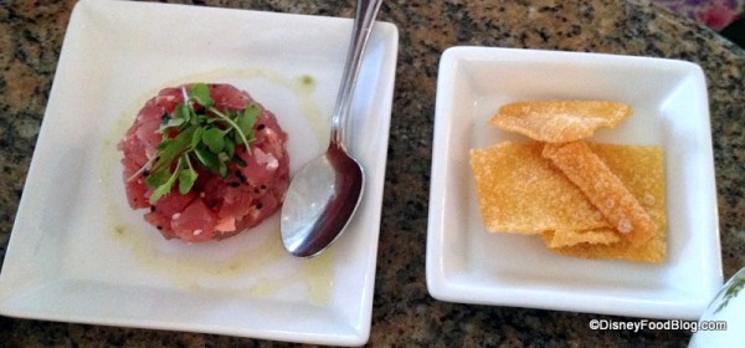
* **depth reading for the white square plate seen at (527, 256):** 18.8 inches
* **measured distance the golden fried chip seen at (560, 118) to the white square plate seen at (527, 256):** 2.5 inches
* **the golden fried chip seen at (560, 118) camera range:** 19.0 inches
